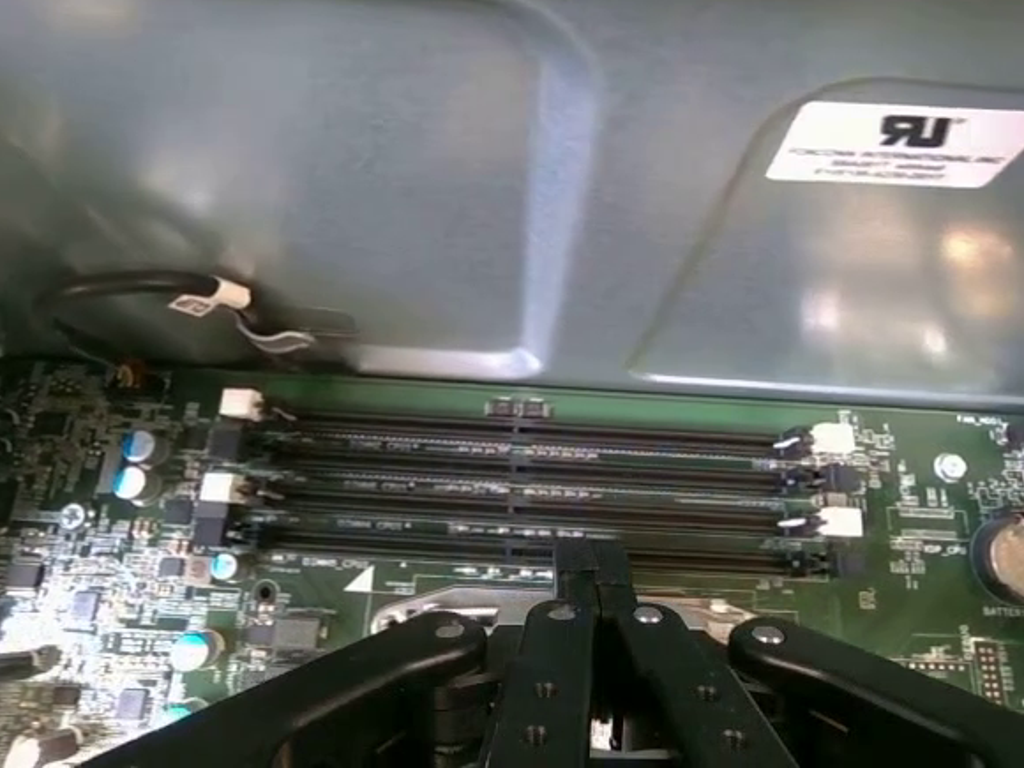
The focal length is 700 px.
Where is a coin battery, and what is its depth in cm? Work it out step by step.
Location: (1010, 562)
Edges: (1018, 511), (1018, 604)
Size in pixels = 604 − 511 = 93 px
Actual size ≈ 2.3 cm
Distance from the camera = focal length × actual size ÷ size in pixels = 700 × 2.3 ÷ 93 = 17.3 cm
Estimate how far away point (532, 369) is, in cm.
18.3
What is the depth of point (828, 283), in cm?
12.6
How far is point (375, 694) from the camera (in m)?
0.091
